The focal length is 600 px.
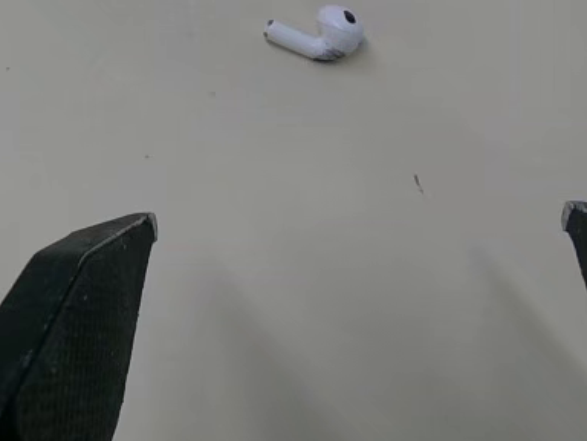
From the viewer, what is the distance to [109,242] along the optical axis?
0.084 m

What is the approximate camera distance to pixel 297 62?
0.583 ft

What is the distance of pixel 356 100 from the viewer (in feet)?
0.574

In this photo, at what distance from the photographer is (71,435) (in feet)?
0.229

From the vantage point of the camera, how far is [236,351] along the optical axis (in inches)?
5.32

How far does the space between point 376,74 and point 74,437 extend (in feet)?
0.448

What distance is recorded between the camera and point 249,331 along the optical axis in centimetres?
13.8

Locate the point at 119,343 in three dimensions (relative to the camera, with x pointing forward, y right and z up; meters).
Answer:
(0.087, -0.024, -0.017)

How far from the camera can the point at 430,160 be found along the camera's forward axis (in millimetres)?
169

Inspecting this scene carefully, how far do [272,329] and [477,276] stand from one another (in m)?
0.052

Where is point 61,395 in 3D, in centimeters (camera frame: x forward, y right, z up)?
(6.8, -2.5, -1.9)

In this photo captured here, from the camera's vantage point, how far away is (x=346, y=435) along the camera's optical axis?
0.436 ft

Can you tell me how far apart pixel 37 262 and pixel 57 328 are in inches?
0.51

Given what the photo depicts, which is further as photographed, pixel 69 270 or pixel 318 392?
pixel 318 392

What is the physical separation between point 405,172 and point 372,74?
0.109 ft

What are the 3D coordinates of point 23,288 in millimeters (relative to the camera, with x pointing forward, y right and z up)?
(71, -31, -8)

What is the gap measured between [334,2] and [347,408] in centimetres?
12.0

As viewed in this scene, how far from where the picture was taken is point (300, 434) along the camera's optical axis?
132 millimetres
